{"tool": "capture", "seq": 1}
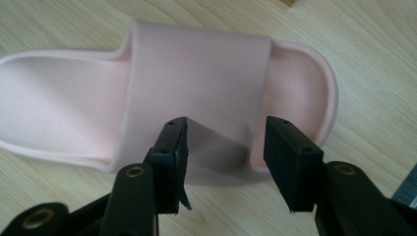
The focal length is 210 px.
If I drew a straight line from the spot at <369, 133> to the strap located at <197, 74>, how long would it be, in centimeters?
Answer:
15.6
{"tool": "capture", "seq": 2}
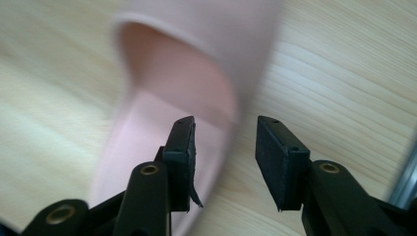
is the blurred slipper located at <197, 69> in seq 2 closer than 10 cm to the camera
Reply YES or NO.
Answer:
NO
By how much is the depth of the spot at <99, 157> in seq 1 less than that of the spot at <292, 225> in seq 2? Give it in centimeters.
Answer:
2.7
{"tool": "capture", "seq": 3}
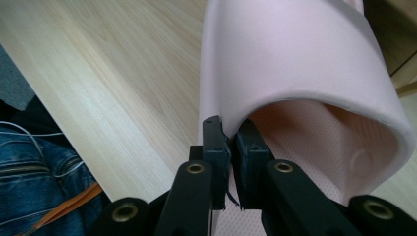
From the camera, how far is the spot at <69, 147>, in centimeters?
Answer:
32.4
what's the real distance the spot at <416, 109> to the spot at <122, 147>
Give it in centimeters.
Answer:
39.5
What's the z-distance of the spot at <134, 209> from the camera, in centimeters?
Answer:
5.8
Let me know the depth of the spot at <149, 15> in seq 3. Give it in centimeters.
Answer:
32.1
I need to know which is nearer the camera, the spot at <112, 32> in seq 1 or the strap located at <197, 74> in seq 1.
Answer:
strap located at <197, 74> in seq 1
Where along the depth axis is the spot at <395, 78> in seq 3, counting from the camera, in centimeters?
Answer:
26.8
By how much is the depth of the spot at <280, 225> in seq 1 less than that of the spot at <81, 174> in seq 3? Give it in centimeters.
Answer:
13.5
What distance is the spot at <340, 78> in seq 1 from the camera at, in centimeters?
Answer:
17.8
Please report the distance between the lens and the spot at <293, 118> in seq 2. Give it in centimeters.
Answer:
18.1
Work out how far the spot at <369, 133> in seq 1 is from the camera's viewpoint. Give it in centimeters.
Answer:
17.4
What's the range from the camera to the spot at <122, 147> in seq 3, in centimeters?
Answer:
28.5
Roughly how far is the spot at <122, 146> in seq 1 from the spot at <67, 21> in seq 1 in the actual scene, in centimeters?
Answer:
15.2
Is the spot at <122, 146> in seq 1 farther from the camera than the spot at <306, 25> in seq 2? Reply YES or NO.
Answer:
NO
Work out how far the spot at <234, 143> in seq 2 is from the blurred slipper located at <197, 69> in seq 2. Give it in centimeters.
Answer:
7.1
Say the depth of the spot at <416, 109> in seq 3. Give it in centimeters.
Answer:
28.2
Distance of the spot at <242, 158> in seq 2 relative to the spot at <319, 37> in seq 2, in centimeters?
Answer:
12.6
